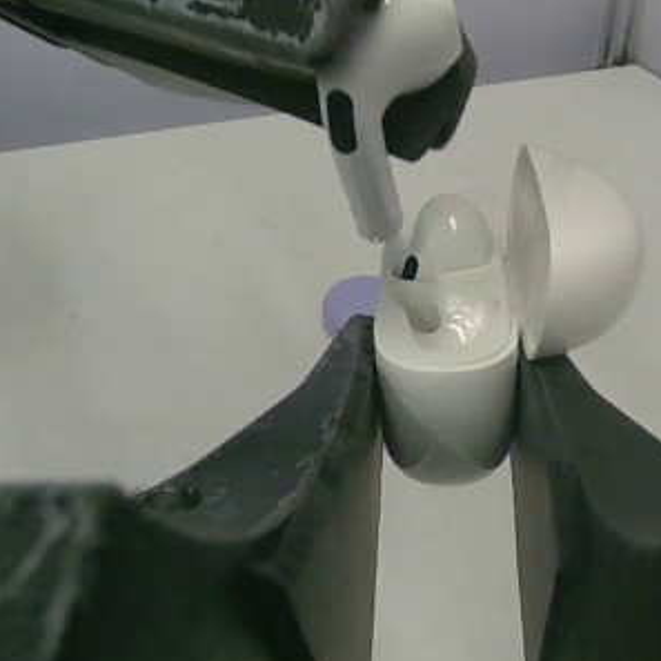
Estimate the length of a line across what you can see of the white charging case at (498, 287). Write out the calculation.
Real size: about 4.8 cm
Opposite edges: (383, 428), (592, 173)
Size in pixels = sqrt((592 - 383)^2 + (428 - 173)^2) = 330 px
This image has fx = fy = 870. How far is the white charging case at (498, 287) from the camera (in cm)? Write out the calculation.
Distance from the camera = focal length * real size / size in pixels = 870 * 4.8 / 330 = 12.7 cm
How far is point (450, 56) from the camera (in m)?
0.096
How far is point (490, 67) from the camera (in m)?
0.910
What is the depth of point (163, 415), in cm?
43.2
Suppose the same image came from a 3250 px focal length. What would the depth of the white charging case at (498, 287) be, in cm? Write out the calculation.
Distance from the camera = focal length * real size / size in pixels = 3250 * 4.8 / 330 = 47.3 cm
